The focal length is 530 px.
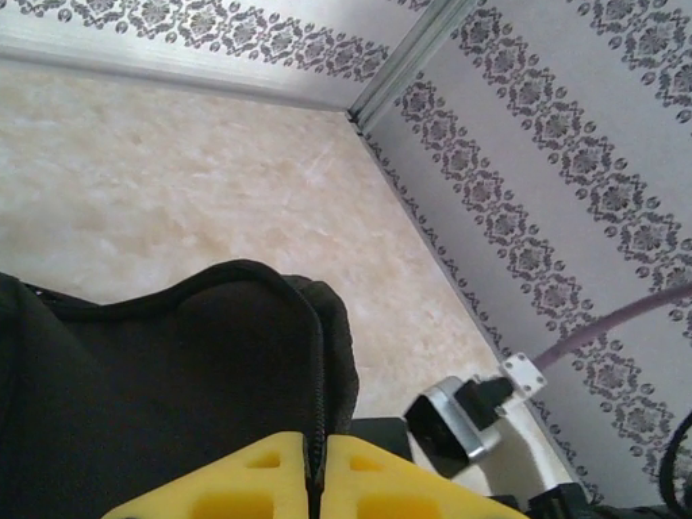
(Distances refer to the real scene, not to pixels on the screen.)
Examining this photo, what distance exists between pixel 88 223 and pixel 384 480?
0.44 metres

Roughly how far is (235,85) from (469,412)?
0.58 metres

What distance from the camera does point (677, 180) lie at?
618 mm

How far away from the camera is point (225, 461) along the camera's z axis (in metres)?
0.08

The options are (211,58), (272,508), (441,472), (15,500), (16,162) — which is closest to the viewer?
(272,508)

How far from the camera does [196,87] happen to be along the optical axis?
2.158 ft

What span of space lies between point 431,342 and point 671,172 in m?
0.33

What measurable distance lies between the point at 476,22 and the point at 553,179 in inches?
9.83

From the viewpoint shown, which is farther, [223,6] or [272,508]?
[223,6]

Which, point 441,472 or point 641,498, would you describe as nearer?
point 441,472

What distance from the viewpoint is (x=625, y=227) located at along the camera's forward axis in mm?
659

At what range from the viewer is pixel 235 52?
66.9 centimetres

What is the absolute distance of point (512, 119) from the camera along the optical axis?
2.432 feet

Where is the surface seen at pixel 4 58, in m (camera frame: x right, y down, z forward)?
(-0.337, -0.199, 0.504)

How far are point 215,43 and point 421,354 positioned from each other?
1.459ft

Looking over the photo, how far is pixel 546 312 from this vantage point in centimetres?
73.2

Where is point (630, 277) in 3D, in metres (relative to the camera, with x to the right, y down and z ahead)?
(0.341, 0.022, 0.659)

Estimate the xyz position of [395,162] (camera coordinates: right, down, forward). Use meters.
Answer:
(0.079, -0.158, 0.882)

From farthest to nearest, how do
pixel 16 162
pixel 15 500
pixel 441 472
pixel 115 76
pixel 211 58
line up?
pixel 211 58
pixel 115 76
pixel 16 162
pixel 441 472
pixel 15 500

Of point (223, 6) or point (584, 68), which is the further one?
point (584, 68)

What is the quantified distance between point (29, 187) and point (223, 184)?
0.652ft

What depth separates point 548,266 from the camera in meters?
0.73

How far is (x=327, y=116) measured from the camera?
2.615 ft
